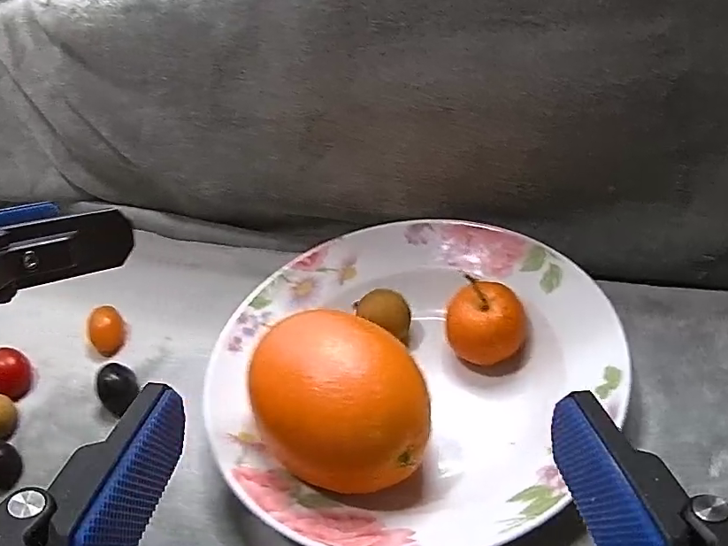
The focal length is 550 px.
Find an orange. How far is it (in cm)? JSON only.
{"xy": [338, 395], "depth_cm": 17.5}
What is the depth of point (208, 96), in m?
0.29
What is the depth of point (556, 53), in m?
0.21
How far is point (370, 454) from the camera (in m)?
0.17
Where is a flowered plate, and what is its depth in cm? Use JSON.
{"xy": [485, 483], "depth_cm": 19.0}
